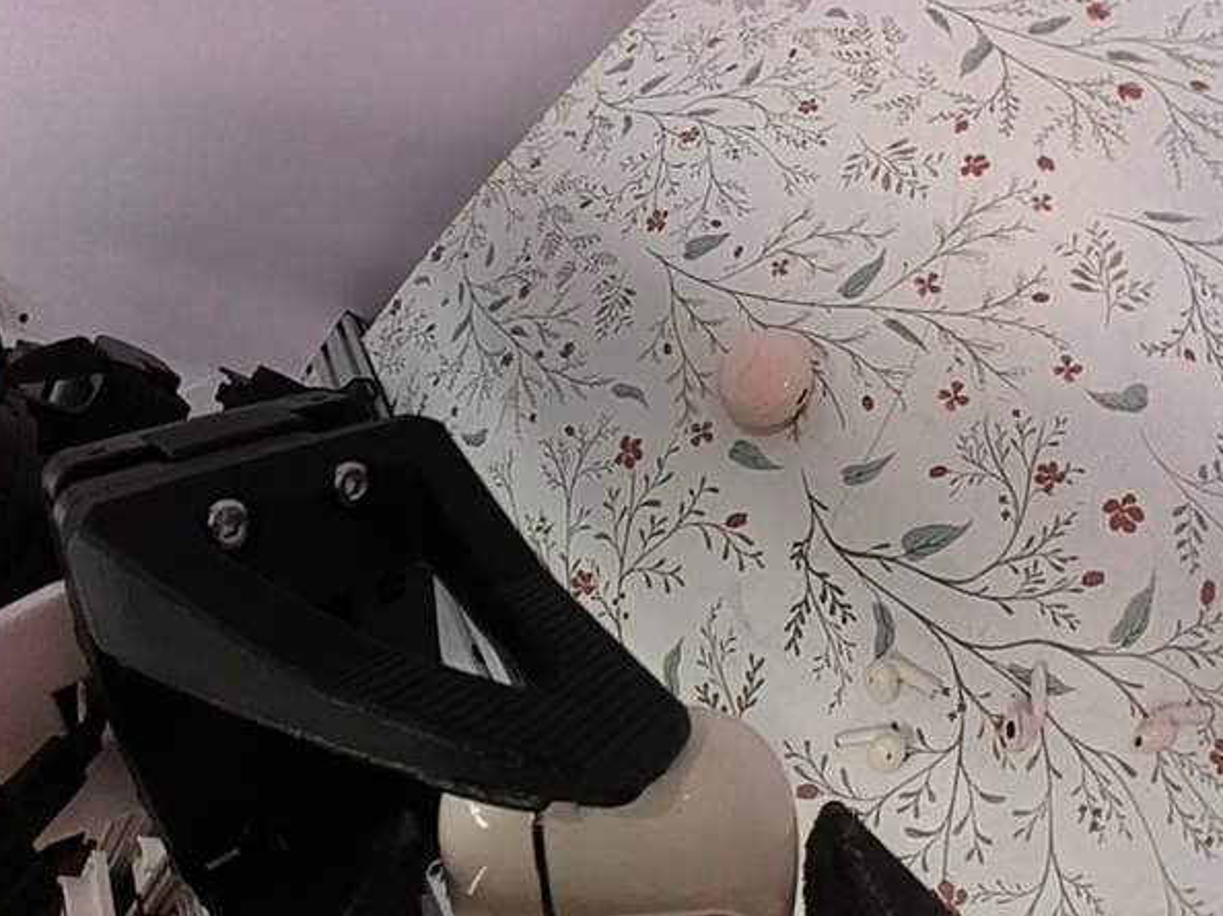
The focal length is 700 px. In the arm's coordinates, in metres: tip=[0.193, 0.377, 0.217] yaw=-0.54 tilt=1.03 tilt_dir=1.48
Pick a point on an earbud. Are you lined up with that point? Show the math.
Earbud: at (884, 740)
Where the gripper would land if lowered vertically: (614, 843)
Error right in the picture: about -0.012 m (measured in the arm's xy plane; from this camera angle, the point appears right of the landing spot)
Error up in the picture: about 0.021 m
Picture right, in the arm's axes = (cos(yaw), sin(yaw)) = (cos(-0.54), sin(-0.54)) = (0.858, -0.514)
Picture up, in the arm's axes = (-sin(yaw), cos(yaw)) = (0.514, 0.858)
Move = error right * picture right + error up * picture up = -0.012 * (0.858, -0.514) + 0.021 * (0.514, 0.858) = (0.000, 0.024) m
Target = tip + move = (0.193, 0.377) + (0.000, 0.024) = (0.193, 0.401) m
Distance to move = sqrt(0.000^2 + 0.024^2) = 0.024 m
Lined up (within 0.02 m)? 0.024 >= 0.02, so no
